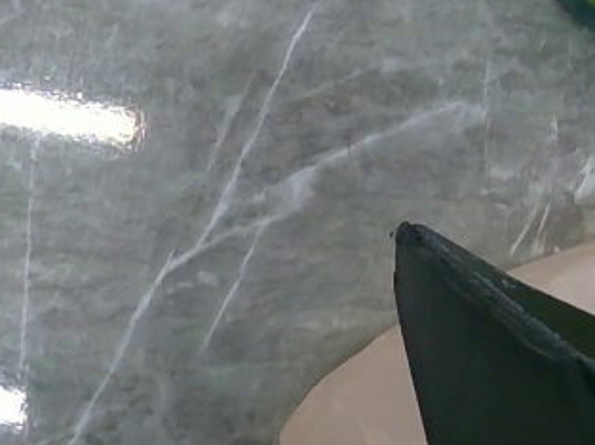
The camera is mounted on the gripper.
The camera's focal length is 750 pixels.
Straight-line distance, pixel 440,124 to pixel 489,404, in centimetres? 24.2
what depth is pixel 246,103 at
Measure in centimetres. 31.4
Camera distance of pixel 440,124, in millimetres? 335
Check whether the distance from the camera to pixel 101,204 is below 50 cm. Yes
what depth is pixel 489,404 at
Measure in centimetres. 10.6
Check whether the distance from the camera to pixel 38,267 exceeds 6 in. Yes
